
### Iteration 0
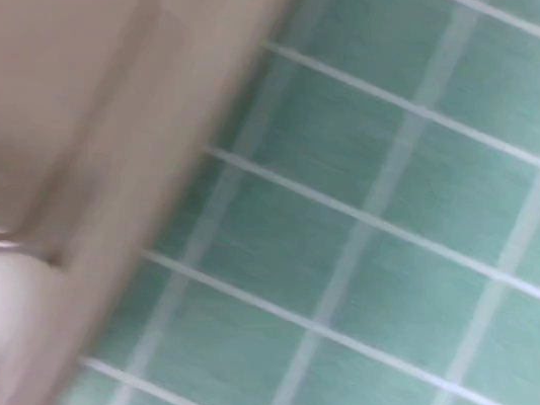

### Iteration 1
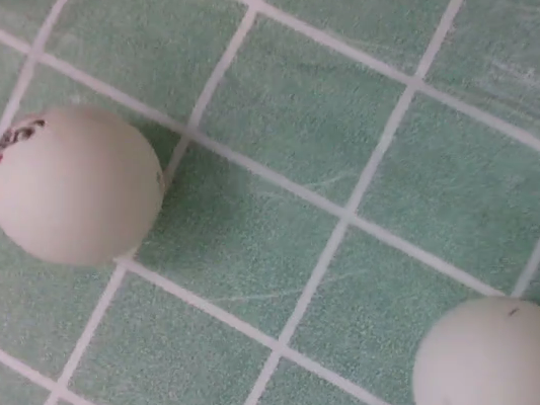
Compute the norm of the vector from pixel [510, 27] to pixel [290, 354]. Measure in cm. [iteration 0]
13.0 centimetres
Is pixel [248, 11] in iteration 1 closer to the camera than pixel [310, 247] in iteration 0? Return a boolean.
true
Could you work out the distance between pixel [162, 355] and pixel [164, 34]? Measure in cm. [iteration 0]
10.5 centimetres
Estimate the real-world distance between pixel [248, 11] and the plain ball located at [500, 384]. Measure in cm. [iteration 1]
12.3 centimetres
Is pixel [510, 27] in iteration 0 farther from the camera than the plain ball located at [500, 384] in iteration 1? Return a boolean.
true
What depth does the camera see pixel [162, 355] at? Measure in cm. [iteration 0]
30.6 centimetres
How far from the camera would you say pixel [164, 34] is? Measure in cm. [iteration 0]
31.8 centimetres
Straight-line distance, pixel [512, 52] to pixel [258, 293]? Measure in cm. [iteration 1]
9.1 centimetres
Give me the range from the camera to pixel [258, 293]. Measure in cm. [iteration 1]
24.4 centimetres
